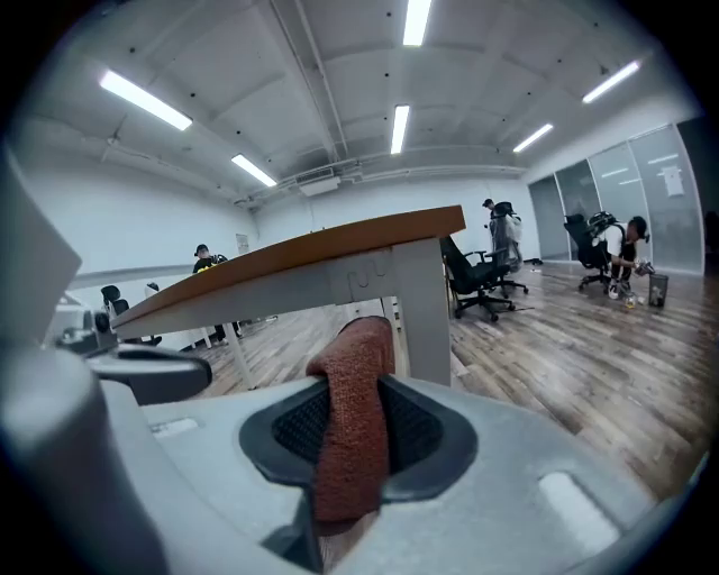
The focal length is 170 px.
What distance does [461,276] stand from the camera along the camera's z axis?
1.486m

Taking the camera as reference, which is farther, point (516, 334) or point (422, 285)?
point (516, 334)

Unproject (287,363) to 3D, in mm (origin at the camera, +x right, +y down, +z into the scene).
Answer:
(-687, 688, 1434)

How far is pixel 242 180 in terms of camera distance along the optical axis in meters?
3.013

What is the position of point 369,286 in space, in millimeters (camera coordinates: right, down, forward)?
(8, -3, 170)

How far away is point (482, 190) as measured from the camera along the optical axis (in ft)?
12.237

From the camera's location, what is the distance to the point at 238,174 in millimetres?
2789

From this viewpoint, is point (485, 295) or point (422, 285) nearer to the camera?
point (422, 285)

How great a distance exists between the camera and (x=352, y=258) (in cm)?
15.5

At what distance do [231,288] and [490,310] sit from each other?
1.886 metres

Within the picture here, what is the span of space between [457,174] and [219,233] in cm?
618.5

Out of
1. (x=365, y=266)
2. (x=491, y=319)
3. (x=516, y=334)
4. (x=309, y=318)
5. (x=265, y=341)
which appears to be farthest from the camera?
(x=309, y=318)

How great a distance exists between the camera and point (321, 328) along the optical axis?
7.554 feet

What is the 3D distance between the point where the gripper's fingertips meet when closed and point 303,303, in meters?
0.094

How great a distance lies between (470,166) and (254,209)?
605.0 centimetres

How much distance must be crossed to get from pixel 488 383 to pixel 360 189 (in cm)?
458.5

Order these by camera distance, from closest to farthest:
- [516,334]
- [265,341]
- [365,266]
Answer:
[365,266] → [516,334] → [265,341]

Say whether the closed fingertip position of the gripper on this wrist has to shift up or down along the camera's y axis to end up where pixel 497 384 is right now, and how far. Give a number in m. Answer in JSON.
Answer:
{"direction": "down", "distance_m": 0.445}

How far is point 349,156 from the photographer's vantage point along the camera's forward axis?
3564mm

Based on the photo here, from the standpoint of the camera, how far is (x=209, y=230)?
278.8 cm

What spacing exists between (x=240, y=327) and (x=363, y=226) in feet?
13.699

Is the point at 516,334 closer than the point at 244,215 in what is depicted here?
Yes

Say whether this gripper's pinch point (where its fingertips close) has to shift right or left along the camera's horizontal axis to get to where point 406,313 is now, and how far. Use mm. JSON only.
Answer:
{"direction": "right", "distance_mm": 55}

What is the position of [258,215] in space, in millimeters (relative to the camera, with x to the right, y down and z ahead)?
(-2989, -2187, 4305)

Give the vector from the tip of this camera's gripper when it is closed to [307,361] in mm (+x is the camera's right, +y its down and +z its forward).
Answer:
(-476, 593, 1319)

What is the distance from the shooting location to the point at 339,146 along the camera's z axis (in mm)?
3053

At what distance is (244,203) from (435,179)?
5118mm
